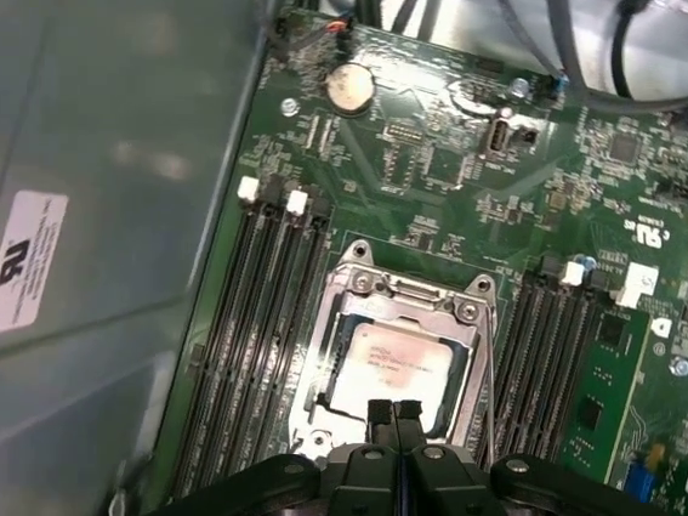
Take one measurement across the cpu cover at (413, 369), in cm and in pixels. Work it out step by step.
Physical span ≈ 7.6 cm
Endpoints: (310, 342), (482, 387)
Span in pixels = √((482 − 310)² + (387 − 342)²) = 178 px
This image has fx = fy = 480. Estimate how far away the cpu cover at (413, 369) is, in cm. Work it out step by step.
Distance from the camera = focal length × physical span ÷ span in pixels = 480 × 7.6 ÷ 178 = 20.5 cm
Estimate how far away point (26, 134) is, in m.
0.090
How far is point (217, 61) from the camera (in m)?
0.169
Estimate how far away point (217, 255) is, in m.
0.208
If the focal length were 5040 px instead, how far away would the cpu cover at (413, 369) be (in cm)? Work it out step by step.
Distance from the camera = focal length × physical span ÷ span in pixels = 5040 × 7.6 ÷ 178 = 215.2 cm
